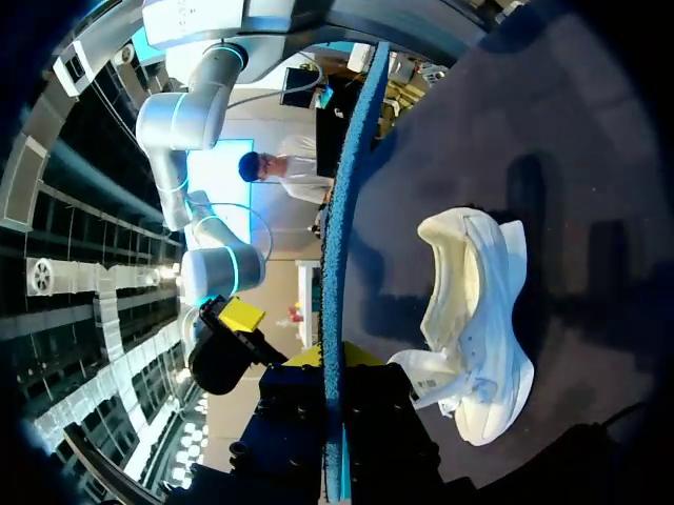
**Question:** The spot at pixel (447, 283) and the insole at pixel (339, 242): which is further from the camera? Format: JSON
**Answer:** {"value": "spot at pixel (447, 283)"}

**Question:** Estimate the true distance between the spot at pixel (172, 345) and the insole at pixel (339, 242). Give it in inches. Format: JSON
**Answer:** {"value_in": 261.1}

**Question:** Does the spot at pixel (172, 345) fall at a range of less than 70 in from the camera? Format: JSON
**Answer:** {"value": false}

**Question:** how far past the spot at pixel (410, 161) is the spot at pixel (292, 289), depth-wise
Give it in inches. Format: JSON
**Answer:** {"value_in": 75.6}

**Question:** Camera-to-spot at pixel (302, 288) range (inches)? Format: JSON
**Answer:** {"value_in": 75.9}

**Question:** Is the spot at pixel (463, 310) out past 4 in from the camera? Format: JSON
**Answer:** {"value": true}

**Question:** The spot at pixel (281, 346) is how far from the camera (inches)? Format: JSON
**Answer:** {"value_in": 88.6}

